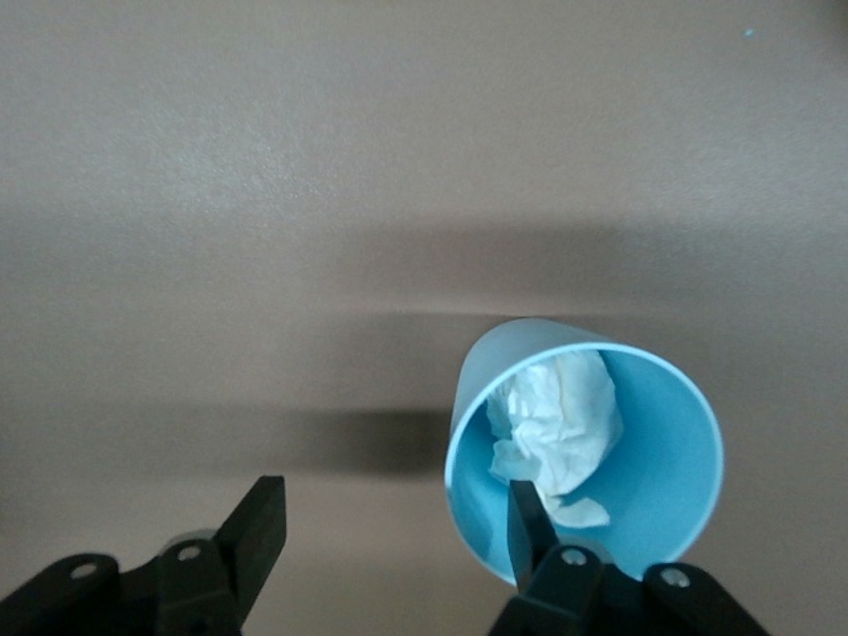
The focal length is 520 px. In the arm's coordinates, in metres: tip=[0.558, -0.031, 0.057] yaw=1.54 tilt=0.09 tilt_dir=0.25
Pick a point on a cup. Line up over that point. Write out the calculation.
Cup: at (657, 480)
Going straight down, the gripper lands at: (401, 439)
Error right in the picture ≈ 0.084 m
Error up in the picture ≈ 0.011 m (as if seen from straight overhead; perspective puts the point's pixel below the landing spot)
Picture right, in the arm's axes = (cos(yaw), sin(yaw)) = (cos(1.54), sin(1.54)) = (0.031, 1.000)
Picture up, in the arm's axes = (-sin(yaw), cos(yaw)) = (-1.000, 0.031)
Move = error right × picture right + error up × picture up = 0.084 × (0.031, 1.000) + 0.011 × (-1.000, 0.031) = (-0.008, 0.084) m
Goal = tip + move = (0.558, -0.031) + (-0.008, 0.084) = (0.550, 0.053) m
Length of the move = √((-0.008)² + 0.084²) = 0.084 m
Already lined up (within 0.02 m)? 0.084 ≥ 0.02, so no
